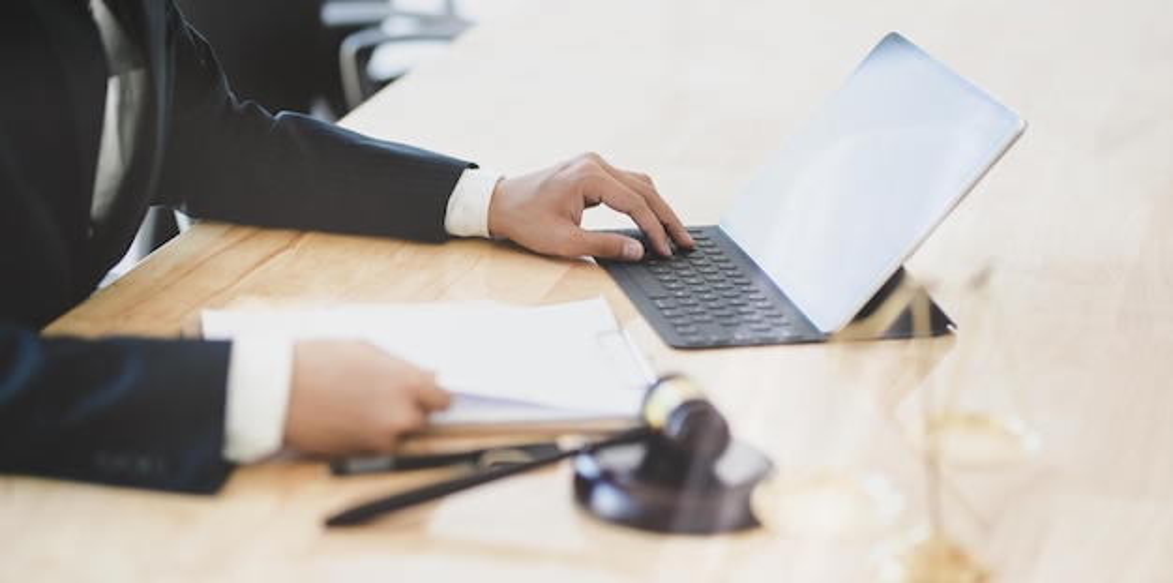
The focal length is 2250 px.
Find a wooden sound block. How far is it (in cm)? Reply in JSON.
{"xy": [669, 488], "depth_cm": 130.0}
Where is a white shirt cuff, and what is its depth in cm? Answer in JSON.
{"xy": [257, 398], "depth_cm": 134.1}
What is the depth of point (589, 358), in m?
1.479
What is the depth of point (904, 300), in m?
1.603
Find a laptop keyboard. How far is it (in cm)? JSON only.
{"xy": [709, 297], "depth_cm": 163.3}
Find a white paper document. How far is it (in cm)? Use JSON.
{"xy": [482, 355], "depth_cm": 147.0}
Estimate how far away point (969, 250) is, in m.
1.787
